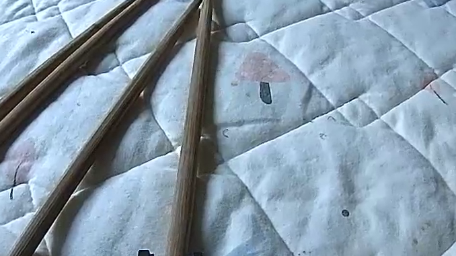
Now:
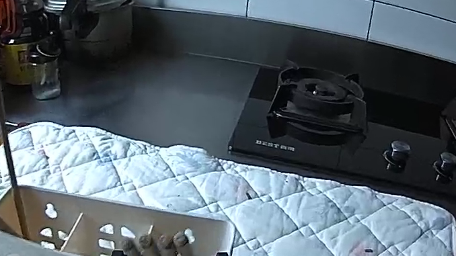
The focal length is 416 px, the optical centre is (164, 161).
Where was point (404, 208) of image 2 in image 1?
out of view
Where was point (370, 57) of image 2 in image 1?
out of view
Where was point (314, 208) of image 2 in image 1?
out of view
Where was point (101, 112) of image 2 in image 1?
out of view
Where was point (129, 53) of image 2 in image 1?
out of view
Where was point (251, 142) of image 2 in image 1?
out of view
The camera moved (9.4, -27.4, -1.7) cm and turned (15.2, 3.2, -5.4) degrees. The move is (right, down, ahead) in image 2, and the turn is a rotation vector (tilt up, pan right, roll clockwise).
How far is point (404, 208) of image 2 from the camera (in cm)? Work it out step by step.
In image 1: out of view, so can't triangulate
Depth ≈ 54.3 cm
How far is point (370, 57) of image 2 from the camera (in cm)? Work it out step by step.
In image 1: out of view, so can't triangulate
Depth ≈ 95.2 cm
